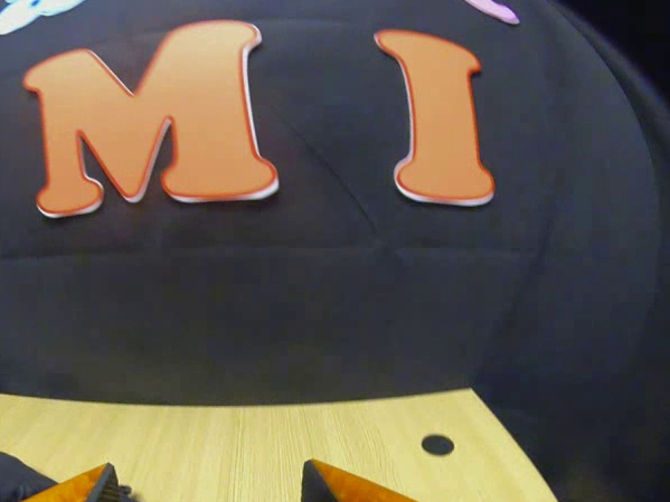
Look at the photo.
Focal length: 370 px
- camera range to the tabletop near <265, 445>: 43.1 centimeters.
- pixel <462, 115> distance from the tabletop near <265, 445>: 60.8 centimeters.
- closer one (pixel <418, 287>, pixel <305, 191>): Pixel <305, 191>.
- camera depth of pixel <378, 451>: 44.1 centimeters.
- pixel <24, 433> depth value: 33.6 centimeters.
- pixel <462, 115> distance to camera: 47.1 centimeters.
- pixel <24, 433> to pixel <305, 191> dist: 62.0 centimeters.
